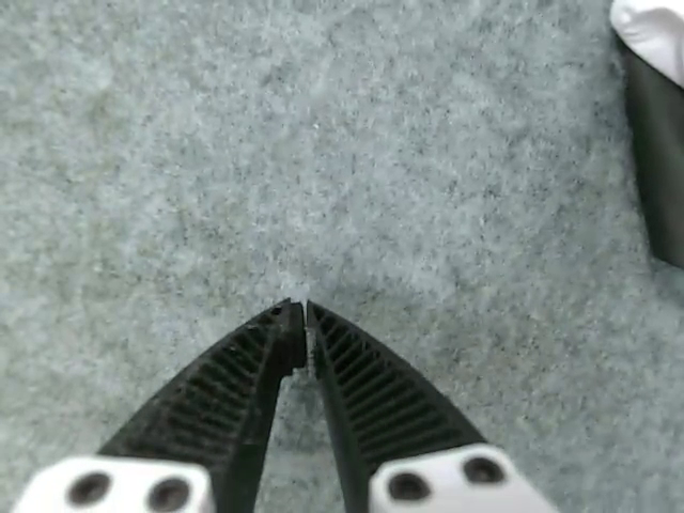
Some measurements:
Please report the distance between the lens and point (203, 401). 91 millimeters
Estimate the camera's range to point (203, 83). 134 millimeters
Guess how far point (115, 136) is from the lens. 131 millimeters
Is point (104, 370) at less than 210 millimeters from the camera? yes
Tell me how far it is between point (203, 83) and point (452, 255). 86 millimeters
